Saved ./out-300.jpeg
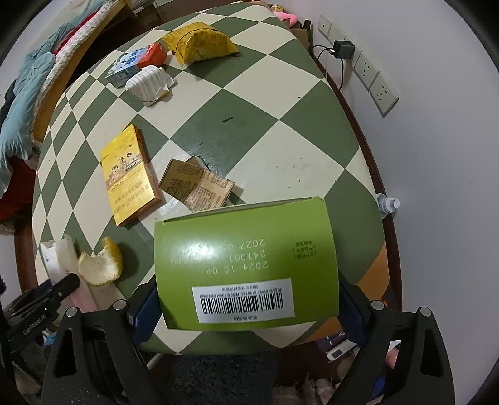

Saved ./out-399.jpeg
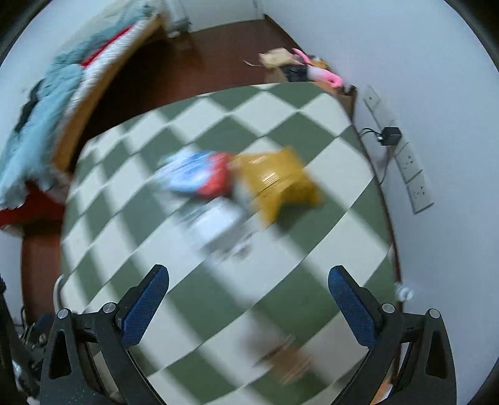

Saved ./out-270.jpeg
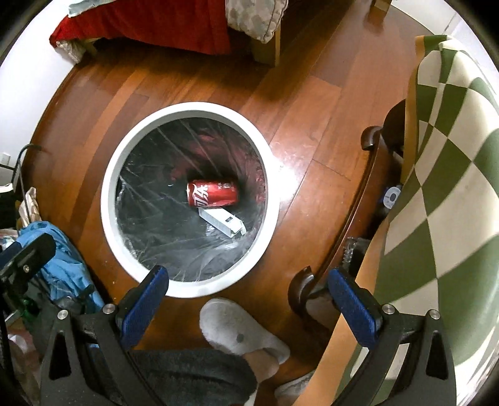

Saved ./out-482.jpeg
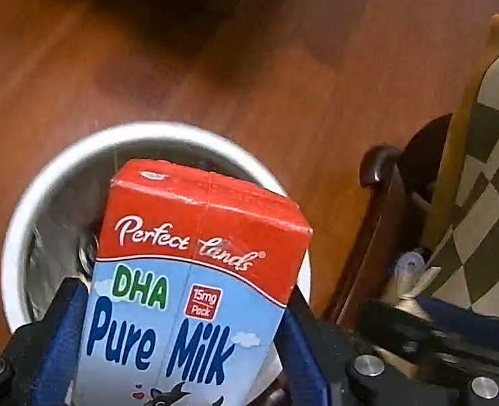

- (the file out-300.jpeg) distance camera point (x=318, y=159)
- 15.6 centimeters.
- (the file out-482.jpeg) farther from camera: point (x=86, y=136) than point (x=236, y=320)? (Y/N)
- Y.
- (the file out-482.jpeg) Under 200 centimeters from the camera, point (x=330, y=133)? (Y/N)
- Y.
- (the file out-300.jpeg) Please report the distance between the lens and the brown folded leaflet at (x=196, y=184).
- 15.4 centimeters.
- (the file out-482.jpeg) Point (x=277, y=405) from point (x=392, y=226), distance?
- 33.1 centimeters.
